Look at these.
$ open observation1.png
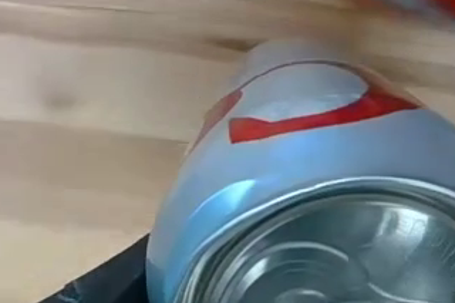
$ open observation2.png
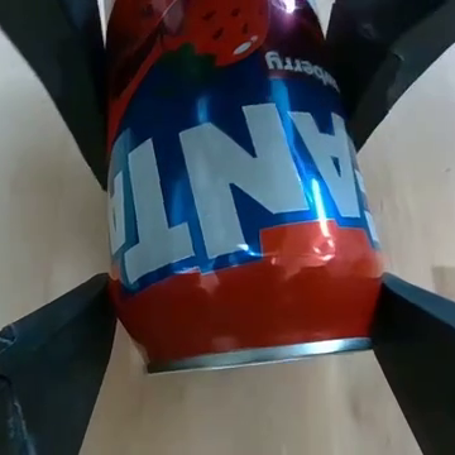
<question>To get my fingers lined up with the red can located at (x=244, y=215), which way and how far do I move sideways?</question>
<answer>left by 0.4cm</answer>
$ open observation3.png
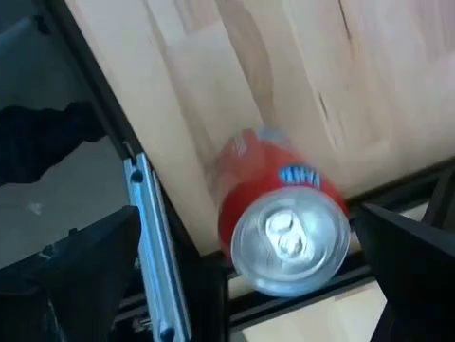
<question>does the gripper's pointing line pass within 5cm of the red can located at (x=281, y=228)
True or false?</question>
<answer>true</answer>
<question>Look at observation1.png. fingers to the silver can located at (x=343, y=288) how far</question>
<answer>around 3.7cm</answer>
